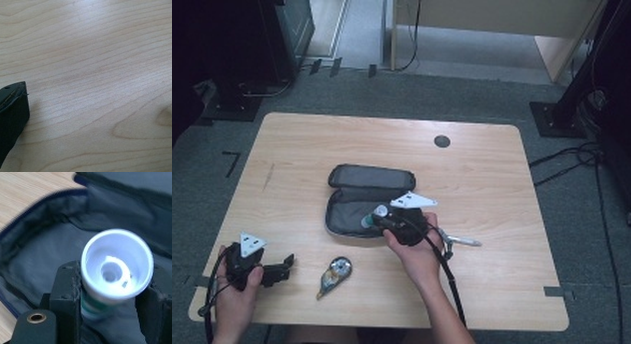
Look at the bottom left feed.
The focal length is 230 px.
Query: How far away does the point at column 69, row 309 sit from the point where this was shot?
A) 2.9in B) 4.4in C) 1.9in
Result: A
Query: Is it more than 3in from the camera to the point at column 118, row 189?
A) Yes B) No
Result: A
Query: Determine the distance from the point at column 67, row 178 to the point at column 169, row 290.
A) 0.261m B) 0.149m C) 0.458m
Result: A
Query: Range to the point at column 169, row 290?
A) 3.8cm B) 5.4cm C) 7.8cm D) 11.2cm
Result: C
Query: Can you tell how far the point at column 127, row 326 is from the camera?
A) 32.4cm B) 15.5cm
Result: B
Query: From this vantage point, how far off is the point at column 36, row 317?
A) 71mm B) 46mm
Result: A
